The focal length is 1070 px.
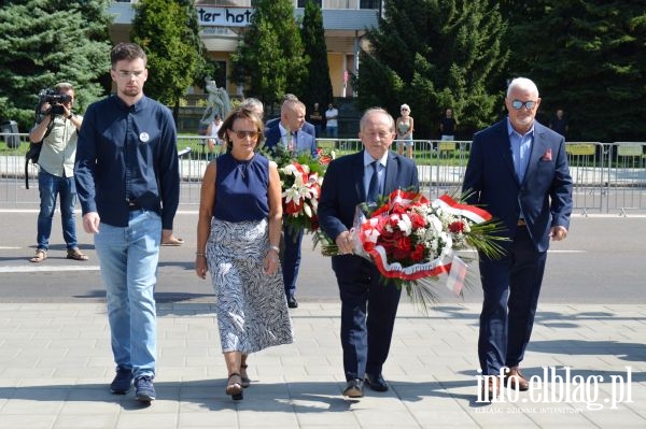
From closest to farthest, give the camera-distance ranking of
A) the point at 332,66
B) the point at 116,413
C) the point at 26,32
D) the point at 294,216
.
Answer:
the point at 116,413, the point at 294,216, the point at 26,32, the point at 332,66

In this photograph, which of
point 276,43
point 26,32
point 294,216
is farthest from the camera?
point 276,43

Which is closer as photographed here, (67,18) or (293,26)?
(67,18)

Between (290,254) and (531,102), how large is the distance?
12.0ft

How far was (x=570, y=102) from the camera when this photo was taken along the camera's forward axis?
39.0 metres

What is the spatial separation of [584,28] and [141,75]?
109 ft

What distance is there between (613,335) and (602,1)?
3116cm

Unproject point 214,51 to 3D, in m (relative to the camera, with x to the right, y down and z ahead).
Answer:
(-6.06, -9.16, 59.81)

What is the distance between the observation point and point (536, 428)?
6.16 metres

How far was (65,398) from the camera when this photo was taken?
6.64 m

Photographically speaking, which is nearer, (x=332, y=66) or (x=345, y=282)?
(x=345, y=282)

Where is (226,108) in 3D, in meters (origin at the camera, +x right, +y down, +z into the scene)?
(-3.61, -3.99, 40.03)

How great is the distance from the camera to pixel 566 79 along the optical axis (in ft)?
128

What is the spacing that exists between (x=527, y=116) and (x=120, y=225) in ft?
8.84

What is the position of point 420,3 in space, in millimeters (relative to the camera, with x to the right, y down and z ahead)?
(3858, -8355, 42312)

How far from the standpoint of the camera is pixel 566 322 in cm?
956

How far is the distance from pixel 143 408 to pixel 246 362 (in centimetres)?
113

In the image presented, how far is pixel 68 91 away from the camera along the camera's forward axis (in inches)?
447

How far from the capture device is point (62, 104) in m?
11.2

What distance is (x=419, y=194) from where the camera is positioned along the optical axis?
6.67 metres

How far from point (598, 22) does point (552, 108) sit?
3653mm

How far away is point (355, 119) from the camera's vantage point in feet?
167

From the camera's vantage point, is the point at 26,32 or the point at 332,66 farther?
the point at 332,66
